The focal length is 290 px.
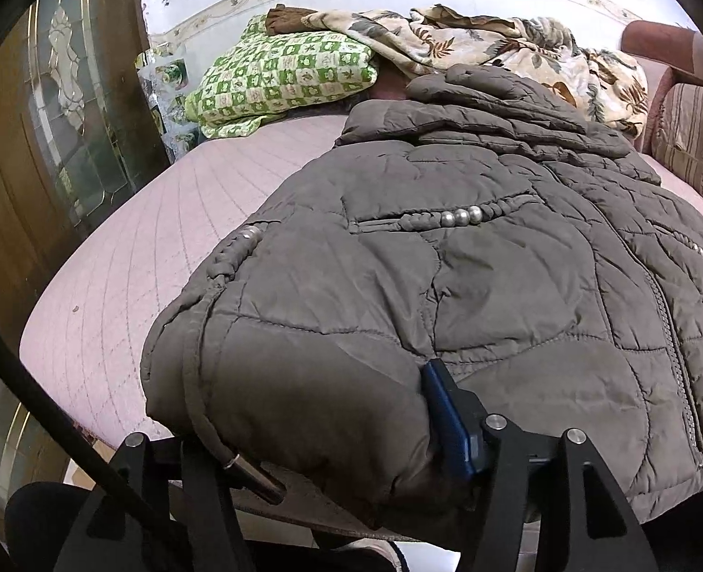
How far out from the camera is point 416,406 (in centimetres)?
8.0

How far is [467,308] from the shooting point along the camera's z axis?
0.115 meters

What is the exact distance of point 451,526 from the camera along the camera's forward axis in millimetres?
61

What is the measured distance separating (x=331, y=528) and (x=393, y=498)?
0.039 m

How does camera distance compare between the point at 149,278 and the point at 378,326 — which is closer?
the point at 378,326

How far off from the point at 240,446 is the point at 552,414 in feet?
0.341

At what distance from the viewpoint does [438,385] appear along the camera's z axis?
0.085 m

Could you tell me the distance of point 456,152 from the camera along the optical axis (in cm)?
24.6

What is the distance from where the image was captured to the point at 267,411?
2.86 inches

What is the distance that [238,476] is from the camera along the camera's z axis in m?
0.059

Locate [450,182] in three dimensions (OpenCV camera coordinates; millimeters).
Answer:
(71, -75, 191)

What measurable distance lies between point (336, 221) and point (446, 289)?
76 millimetres

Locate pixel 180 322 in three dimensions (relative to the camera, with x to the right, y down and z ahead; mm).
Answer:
(-58, 12, 85)

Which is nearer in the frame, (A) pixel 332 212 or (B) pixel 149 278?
(A) pixel 332 212

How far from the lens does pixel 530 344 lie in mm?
98

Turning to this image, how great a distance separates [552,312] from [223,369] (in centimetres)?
12.7

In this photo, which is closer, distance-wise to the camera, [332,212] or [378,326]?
[378,326]

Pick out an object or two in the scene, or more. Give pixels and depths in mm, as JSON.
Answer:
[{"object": "green checked pillow", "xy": [282, 82], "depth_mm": 535}, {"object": "pink quilted bed", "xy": [123, 278], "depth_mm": 228}, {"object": "jacket", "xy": [474, 269], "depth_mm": 128}]
